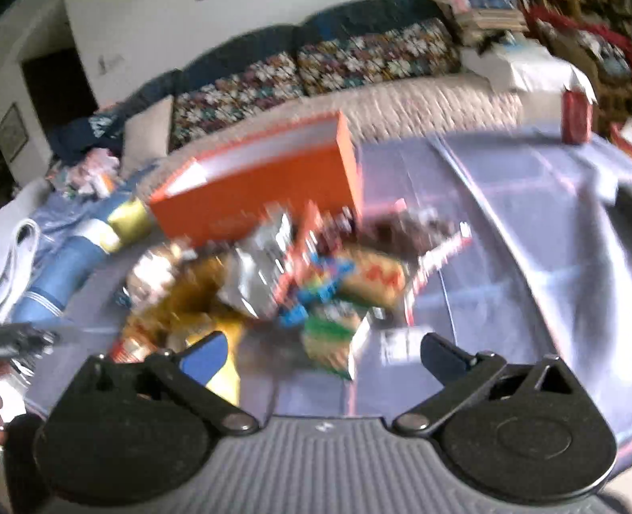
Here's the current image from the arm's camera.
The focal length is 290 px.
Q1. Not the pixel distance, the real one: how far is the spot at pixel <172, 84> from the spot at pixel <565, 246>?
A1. 197.3 centimeters

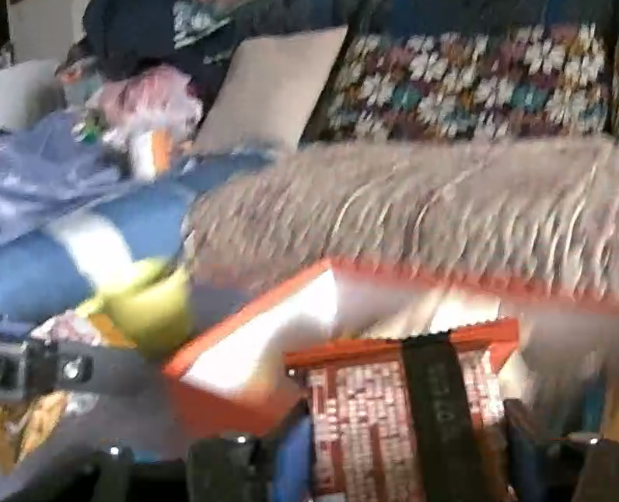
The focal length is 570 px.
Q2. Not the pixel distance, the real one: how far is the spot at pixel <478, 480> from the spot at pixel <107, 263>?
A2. 102.4 centimeters

